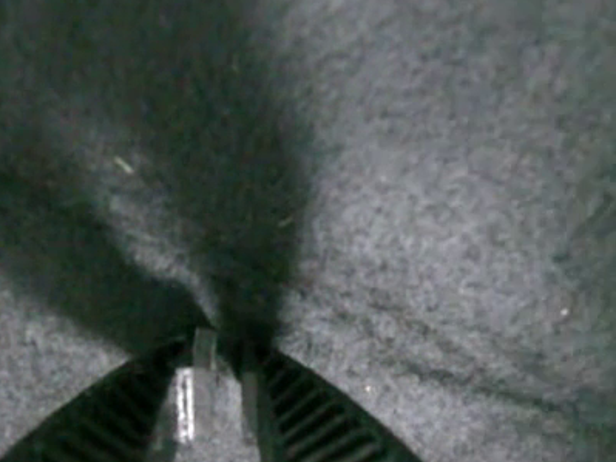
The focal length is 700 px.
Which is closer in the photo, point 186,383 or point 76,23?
point 76,23

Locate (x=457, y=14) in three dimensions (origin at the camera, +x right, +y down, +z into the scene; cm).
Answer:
(1.9, -2.8, 9.3)

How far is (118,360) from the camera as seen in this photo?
126 millimetres

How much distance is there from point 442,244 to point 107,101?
0.06 meters

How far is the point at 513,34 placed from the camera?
0.311ft

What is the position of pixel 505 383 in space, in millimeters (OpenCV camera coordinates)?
(35, 27, 125)

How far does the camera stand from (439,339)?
0.395 ft

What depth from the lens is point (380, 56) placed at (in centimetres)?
9.6

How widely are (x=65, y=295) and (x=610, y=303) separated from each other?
0.299ft

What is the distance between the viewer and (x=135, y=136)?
4.04 inches

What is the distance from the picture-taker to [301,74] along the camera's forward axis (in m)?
0.10

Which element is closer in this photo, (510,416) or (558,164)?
(558,164)

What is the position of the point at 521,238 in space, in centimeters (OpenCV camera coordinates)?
(3.3, 0.1, 11.0)

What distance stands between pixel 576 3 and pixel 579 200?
0.03 metres

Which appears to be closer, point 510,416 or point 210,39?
point 210,39

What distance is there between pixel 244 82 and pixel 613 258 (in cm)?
6.4

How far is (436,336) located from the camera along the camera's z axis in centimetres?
12.0

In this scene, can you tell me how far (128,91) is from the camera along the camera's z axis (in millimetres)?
99

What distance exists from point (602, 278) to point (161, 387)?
7.3cm

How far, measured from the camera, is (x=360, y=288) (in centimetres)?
11.5

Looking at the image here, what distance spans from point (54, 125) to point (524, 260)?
75 mm
